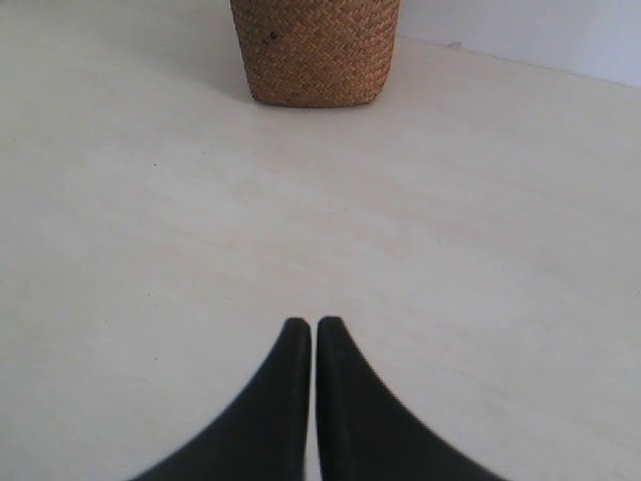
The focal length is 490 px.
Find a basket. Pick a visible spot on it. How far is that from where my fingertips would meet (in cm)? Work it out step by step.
Where the fingertips would meet: at (316, 352), depth ~ 12.0 cm
Basket: at (312, 52), depth ~ 57.0 cm
Ahead = object depth - fingertip depth = 57.0 - 12.0 = 45.0 cm
Right of the fingertips ~ -0.6 cm
Down from the fingertips ~ -22.6 cm
Total distance = sqrt(ahead**2 + right**2 + down**2) = sqrt(45.0**2 + (-0.6)**2 + (-22.6)**2) = 50.4 cm
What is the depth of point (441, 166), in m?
0.545
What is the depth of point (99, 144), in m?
0.593
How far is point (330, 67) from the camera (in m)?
0.586
